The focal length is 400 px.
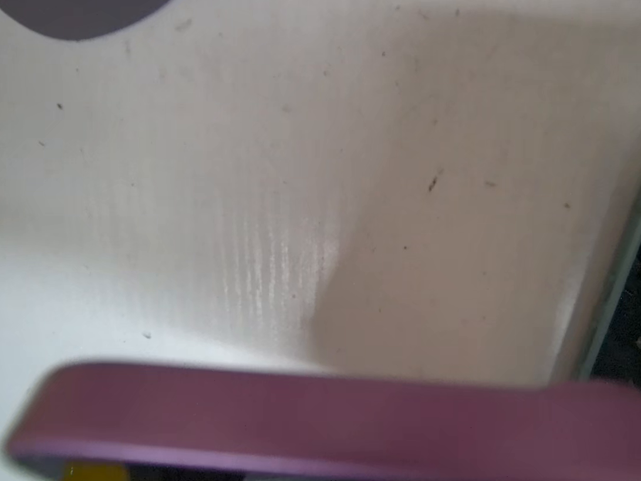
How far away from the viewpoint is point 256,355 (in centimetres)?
13.1

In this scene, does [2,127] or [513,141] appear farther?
[2,127]

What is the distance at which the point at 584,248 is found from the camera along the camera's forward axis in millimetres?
88

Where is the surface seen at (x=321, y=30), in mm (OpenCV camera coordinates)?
(1, -46, 95)

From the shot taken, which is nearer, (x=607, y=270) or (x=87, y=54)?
(x=607, y=270)

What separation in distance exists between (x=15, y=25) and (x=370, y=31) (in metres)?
0.098

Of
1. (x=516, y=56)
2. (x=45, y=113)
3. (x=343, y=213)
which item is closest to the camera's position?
(x=516, y=56)

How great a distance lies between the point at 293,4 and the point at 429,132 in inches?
1.65

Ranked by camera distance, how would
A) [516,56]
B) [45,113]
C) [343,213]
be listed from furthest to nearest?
[45,113] → [343,213] → [516,56]

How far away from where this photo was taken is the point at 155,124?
0.117 metres

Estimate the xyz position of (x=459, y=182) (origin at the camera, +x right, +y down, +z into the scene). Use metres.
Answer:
(0.035, -0.013, 0.094)

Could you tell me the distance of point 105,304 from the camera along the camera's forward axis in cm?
14.5

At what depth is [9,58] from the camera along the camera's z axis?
12.6 centimetres

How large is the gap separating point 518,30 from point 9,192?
155 mm

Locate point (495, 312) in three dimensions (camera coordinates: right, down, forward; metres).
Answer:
(0.048, 0.018, 0.101)

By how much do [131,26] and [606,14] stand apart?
111mm

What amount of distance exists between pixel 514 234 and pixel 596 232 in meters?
0.019

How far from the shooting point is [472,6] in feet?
0.271

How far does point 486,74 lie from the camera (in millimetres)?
85

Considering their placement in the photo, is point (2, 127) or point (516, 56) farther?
point (2, 127)

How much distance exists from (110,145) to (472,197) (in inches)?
4.03

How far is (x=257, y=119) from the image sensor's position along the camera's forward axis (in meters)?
0.107

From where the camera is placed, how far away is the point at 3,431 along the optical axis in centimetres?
18.8
